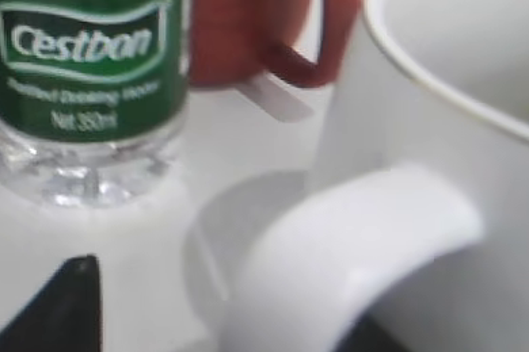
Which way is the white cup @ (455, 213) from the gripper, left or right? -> right
